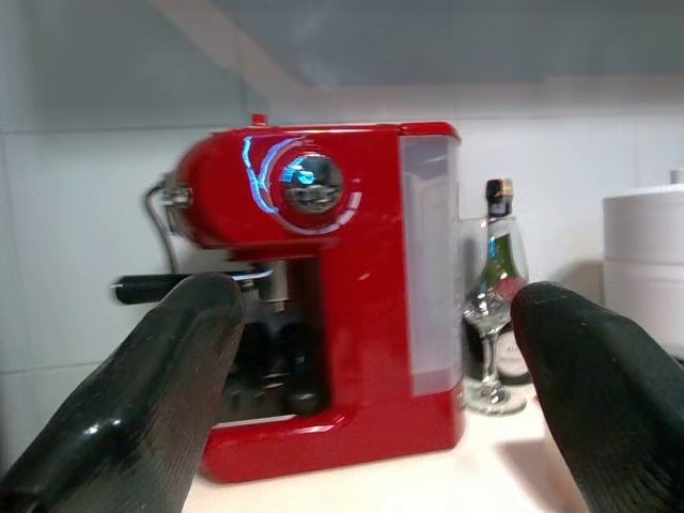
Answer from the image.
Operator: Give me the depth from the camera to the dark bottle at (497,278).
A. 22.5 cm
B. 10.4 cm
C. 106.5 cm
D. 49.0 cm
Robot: D
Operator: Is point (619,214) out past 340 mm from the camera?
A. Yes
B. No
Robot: A
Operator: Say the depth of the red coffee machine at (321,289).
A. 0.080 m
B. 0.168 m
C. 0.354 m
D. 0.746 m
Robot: C
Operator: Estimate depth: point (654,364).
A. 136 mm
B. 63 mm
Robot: B
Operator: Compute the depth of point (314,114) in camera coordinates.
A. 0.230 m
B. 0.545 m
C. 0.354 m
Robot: B
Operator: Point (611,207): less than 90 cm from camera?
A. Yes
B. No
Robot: A
